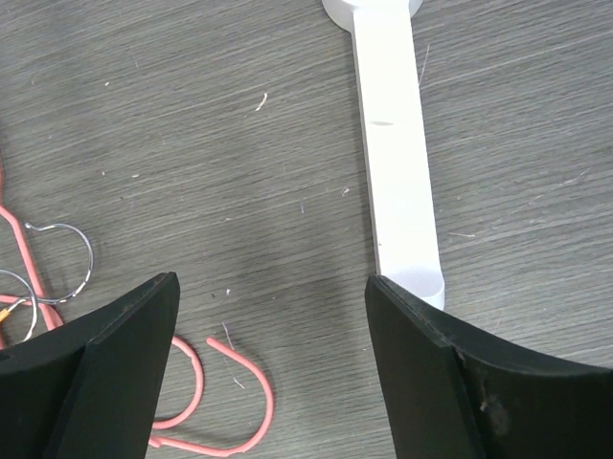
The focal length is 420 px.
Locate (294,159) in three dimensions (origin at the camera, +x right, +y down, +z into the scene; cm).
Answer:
(-0.7, -4.0, 23.7)

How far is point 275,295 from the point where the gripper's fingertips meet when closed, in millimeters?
83

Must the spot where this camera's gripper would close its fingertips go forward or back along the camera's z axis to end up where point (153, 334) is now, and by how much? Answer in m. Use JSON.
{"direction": "back", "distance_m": 0.029}

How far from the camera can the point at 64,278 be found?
24.2cm

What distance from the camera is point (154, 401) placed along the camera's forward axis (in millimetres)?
121

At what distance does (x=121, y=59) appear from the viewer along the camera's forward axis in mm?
254

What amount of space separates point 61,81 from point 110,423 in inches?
9.71

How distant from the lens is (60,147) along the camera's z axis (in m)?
0.252

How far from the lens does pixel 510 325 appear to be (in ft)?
0.714

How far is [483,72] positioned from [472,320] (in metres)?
0.135

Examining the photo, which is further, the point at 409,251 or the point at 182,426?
the point at 182,426

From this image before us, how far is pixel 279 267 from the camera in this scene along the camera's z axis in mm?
231

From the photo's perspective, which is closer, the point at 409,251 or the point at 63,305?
the point at 409,251

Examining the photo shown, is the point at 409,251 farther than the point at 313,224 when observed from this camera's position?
No

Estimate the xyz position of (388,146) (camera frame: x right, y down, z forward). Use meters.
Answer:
(0.041, -0.042, 0.212)

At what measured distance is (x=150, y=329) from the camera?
116 millimetres

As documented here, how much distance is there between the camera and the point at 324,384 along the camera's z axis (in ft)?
0.729

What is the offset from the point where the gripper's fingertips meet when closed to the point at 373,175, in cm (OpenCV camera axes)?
(4.7, -4.7, 6.3)

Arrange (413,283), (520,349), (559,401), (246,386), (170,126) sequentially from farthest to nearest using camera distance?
(170,126), (246,386), (413,283), (520,349), (559,401)

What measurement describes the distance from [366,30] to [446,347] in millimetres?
185

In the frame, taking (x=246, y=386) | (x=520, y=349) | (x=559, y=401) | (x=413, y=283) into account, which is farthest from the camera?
(x=246, y=386)

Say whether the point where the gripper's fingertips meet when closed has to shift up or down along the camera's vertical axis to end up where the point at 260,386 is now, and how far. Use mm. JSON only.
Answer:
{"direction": "down", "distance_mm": 67}

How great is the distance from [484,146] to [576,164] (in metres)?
0.046

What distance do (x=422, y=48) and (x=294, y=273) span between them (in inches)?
5.74

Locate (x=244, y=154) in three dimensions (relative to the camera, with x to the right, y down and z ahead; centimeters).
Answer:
(-3.6, -4.4, 24.0)

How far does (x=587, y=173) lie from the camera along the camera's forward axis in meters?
0.223

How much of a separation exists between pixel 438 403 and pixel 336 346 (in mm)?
141
